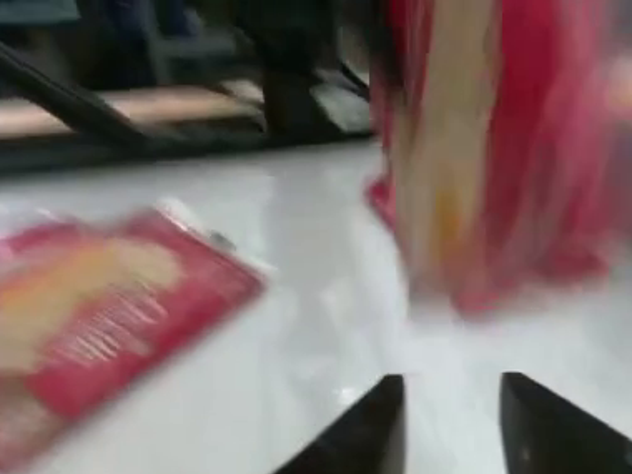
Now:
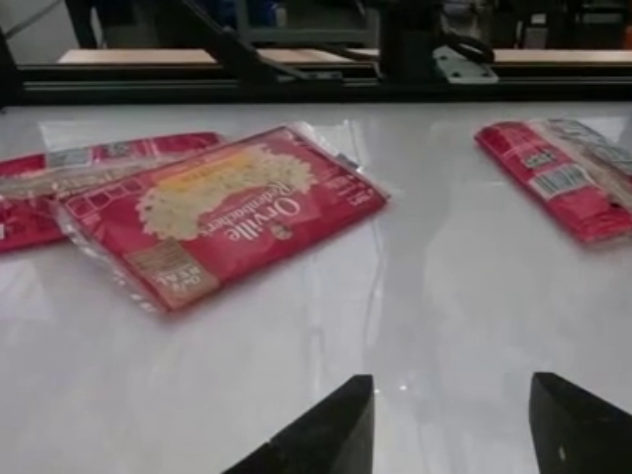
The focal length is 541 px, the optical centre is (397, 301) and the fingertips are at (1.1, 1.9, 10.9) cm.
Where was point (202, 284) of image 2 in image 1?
[41, 428]
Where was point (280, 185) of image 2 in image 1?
[142, 285]
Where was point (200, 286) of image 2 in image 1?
[39, 430]
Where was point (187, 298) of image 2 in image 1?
[23, 447]
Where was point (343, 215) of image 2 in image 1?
[212, 311]
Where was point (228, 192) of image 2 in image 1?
[81, 302]
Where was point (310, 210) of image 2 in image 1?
[175, 312]
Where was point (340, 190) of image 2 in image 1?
[210, 281]
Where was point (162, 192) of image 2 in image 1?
[2, 314]
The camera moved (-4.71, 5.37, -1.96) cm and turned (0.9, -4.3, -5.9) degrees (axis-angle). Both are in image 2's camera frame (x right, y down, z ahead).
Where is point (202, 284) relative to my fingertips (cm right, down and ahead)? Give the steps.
In image 1: (41, 428)
Lens distortion: small
Without the rotation = (41, 428) rotated by (-0.9, 4.3, 5.9) degrees = (85, 397)
Disparity in x = 85 - 202 = -117 px
Pixels from centre = 85 - 397 = -312 px
Depth = (focal length * move right - pixels from centre * move ahead) / disparity = (541 * (-4.71) - (-312) * (-1.96)) / (-117) = (-2548.11 - 611.52) / (-117) = -3159.63 / (-117) = 27.0 cm
Right of the camera = (x - centre x) * depth / focal length = (202 - 397) * 27.0 / 541 = -9.7 cm
Down from the camera = (y - centre y) * depth / focal length = (284 - 301) * 27.0 / 541 = -0.8 cm
From the fingertips = (right, down, depth) - fingertips = (-9.7, -0.8, 27.0) - (1.1, 1.9, 10.9) = (-10.8, -2.7, 16.1) cm
Between the fingers? no
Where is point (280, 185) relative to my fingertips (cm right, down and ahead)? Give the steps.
In image 1: (142, 285)
Lens distortion: small
Without the rotation = (142, 285) rotated by (-0.9, 4.3, 5.9) degrees = (193, 271)
Disparity in x = 193 - 280 = -87 px
Pixels from centre = 193 - 397 = -204 px
Depth = (focal length * move right - pixels from centre * move ahead) / disparity = (541 * (-4.71) - (-204) * (-1.96)) / (-87) = (-2548.11 - 399.84) / (-87) = -2947.95 / (-87) = 33.9 cm
Right of the camera = (x - centre x) * depth / focal length = (280 - 397) * 33.9 / 541 = -7.3 cm
Down from the camera = (y - centre y) * depth / focal length = (185 - 301) * 33.9 / 541 = -7.3 cm
From the fingertips = (right, down, depth) - fingertips = (-7.3, -7.3, 33.9) - (1.1, 1.9, 10.9) = (-8.4, -9.2, 23.0) cm
Between the fingers? no
